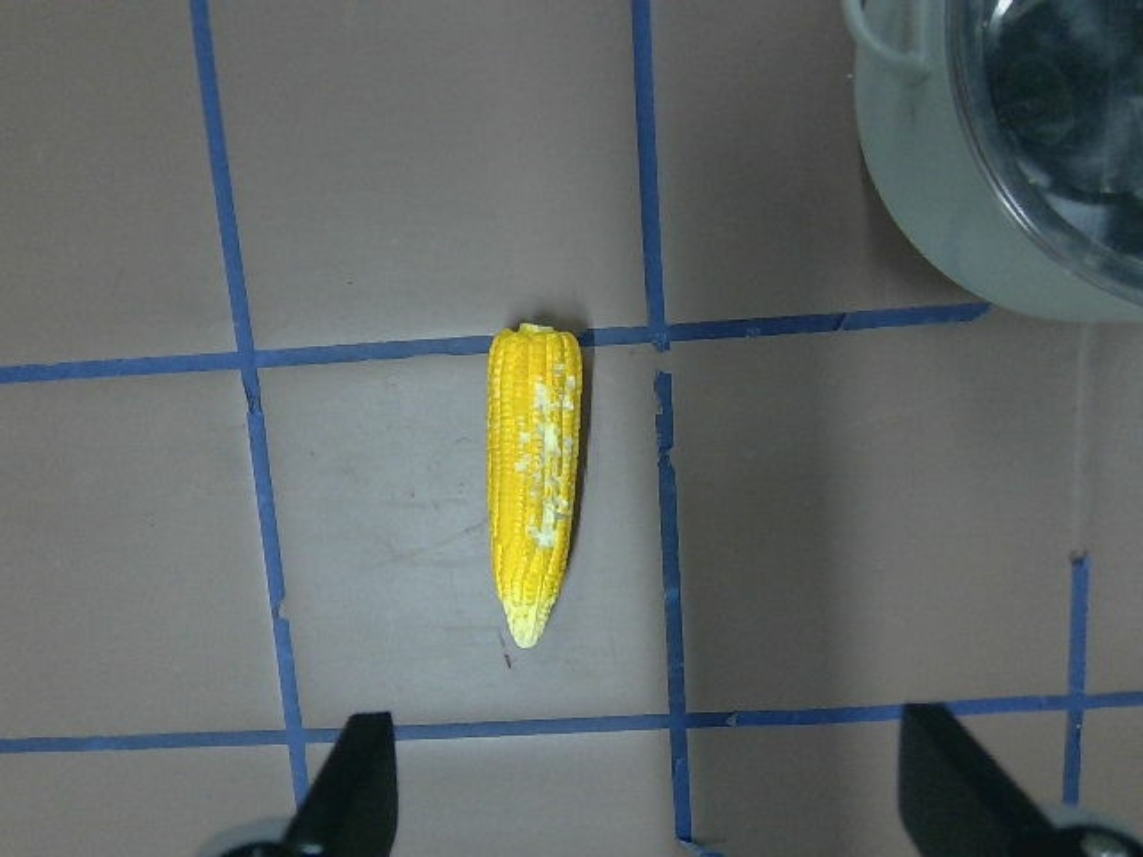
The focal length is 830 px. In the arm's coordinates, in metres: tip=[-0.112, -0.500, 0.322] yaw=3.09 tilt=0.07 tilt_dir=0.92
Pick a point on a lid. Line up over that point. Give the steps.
Lid: pixel (1045, 70)
Going straight down, the gripper lands at: (620, 439)
Gap right in the picture: about 0.205 m
Gap up in the picture: about 0.190 m
Picture right, in the arm's axes = (cos(yaw), sin(yaw)) = (cos(3.09), sin(3.09)) = (-0.999, 0.052)
Picture up, in the arm's axes = (-sin(yaw), cos(yaw)) = (-0.052, -0.999)
Move = gap right * picture right + gap up * picture up = 0.205 * (-0.999, 0.052) + 0.190 * (-0.052, -0.999) = (-0.215, -0.179) m
Goal = tip + move = (-0.112, -0.500) + (-0.215, -0.179) = (-0.327, -0.679) m
Length of the move = sqrt((-0.215)^2 + (-0.179)^2) = 0.280 m
Lined up already (within 0.02 m)? 0.280 >= 0.02, so no
